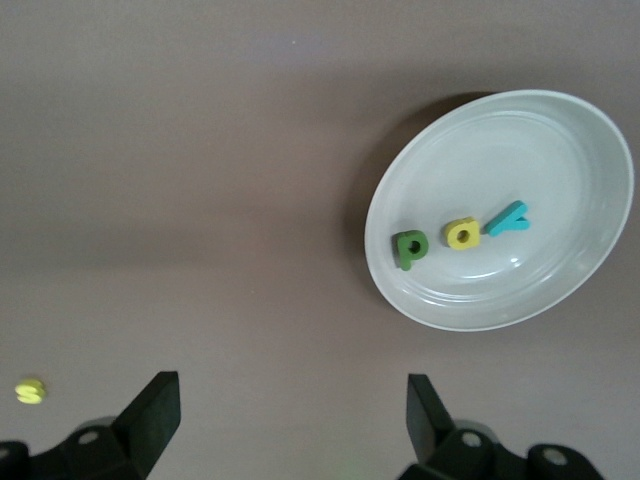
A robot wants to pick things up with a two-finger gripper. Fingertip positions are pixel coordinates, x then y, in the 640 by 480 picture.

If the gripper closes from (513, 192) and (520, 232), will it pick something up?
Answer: Yes

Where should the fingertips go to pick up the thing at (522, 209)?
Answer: [[505, 189], [505, 239]]

